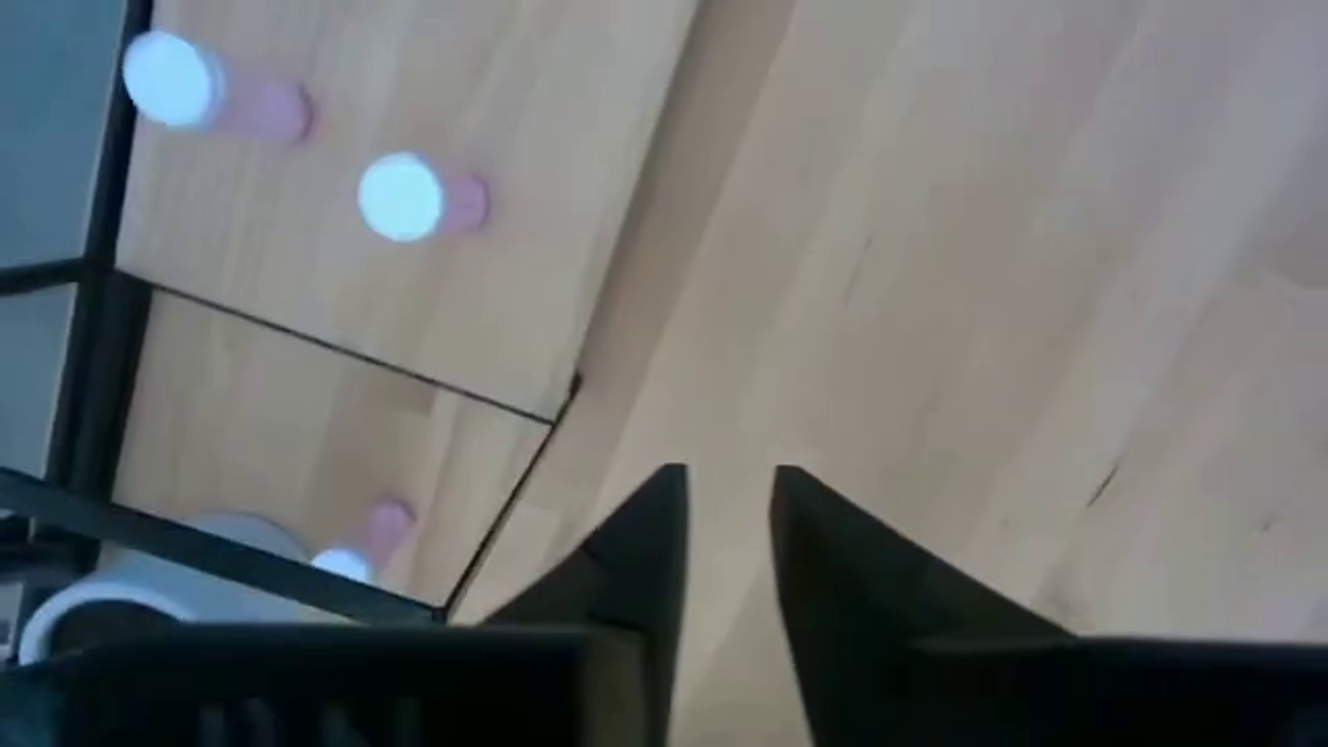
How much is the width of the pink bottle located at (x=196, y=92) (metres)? 0.024
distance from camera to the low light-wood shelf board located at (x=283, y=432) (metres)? 0.345
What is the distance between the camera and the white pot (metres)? 0.291
